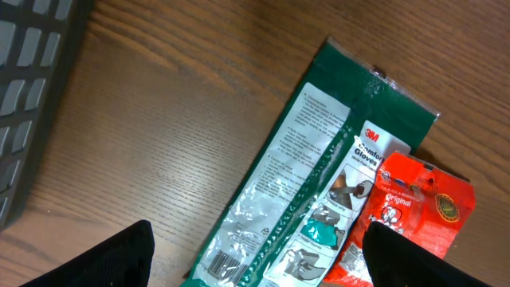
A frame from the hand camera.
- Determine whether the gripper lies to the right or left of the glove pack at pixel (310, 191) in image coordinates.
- left
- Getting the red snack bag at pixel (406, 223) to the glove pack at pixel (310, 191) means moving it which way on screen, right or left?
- left
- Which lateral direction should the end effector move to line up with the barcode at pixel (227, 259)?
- left
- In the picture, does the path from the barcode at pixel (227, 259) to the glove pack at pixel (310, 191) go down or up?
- up
